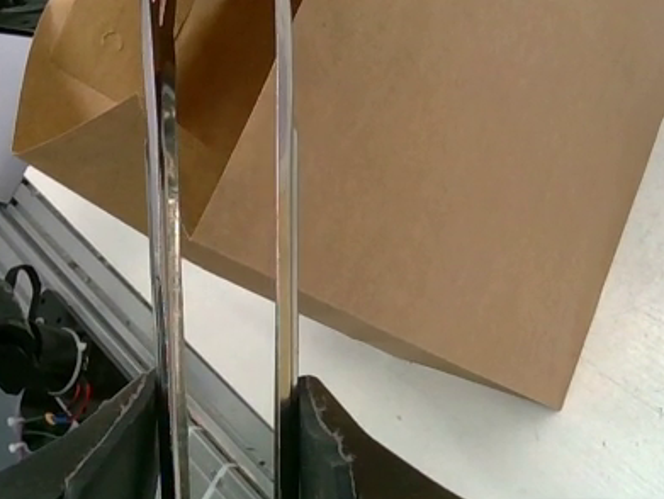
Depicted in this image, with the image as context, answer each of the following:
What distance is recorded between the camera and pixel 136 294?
2.041 feet

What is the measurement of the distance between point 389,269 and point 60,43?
153 millimetres

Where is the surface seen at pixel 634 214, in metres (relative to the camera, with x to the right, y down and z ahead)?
(0.179, -0.019, 0.421)

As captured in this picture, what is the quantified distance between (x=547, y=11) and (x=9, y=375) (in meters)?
0.491

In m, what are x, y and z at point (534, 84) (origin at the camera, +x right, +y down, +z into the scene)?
(0.082, -0.067, 0.289)

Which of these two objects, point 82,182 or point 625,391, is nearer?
point 82,182

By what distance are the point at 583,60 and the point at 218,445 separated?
0.371 m

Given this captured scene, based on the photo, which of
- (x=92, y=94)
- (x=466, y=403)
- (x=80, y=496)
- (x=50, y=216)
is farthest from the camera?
(x=50, y=216)

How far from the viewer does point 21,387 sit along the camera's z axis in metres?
0.559

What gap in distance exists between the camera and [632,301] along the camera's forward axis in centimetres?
40.5

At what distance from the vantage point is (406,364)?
459 mm

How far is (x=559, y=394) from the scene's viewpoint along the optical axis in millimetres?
397

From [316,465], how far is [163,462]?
0.044 meters

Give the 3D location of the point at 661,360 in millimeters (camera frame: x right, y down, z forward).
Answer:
(183, 63, 387)

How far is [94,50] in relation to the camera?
25.8cm

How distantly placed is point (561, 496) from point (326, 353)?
0.184 meters

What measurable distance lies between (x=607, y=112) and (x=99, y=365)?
477 millimetres

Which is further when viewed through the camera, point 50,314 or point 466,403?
point 50,314

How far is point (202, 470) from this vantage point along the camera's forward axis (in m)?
0.516

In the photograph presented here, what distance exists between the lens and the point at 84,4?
254mm

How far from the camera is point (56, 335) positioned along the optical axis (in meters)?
0.593

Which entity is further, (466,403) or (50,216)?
(50,216)

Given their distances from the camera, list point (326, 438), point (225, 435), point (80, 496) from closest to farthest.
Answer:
1. point (80, 496)
2. point (326, 438)
3. point (225, 435)
